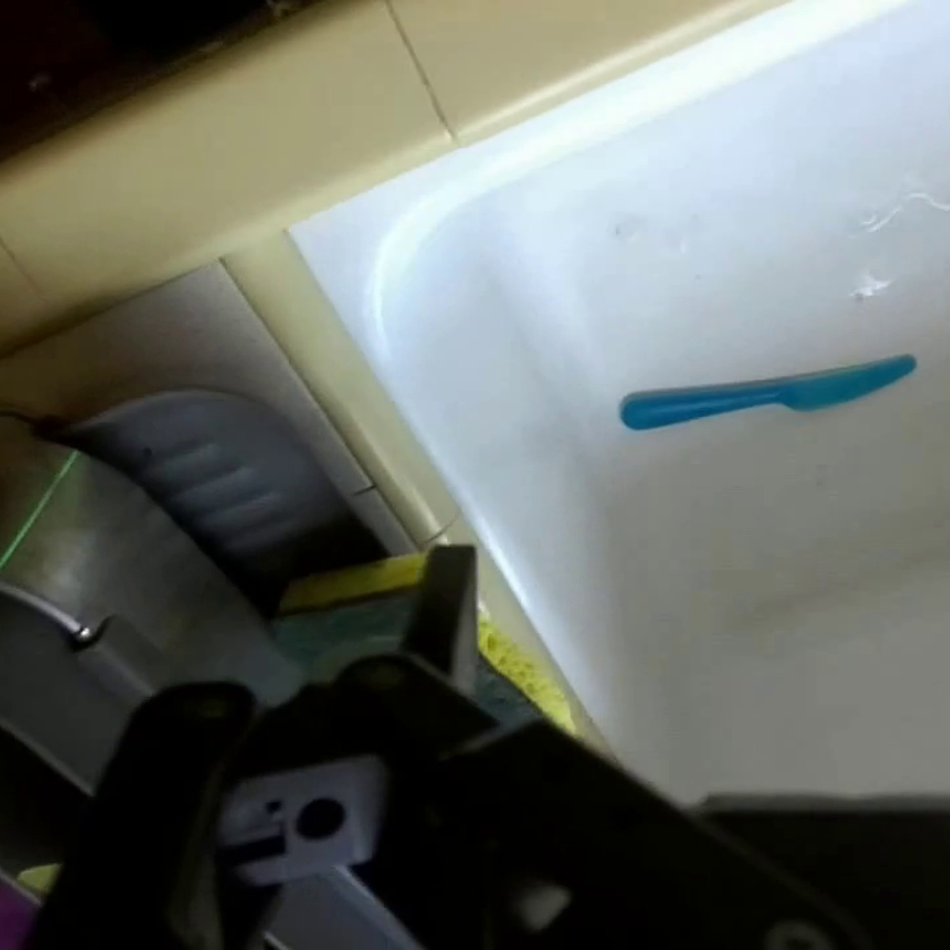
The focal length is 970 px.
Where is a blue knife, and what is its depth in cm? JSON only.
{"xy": [767, 395], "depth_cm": 56.7}
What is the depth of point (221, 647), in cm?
32.5
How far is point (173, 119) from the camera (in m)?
0.304
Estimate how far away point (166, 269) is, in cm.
33.4
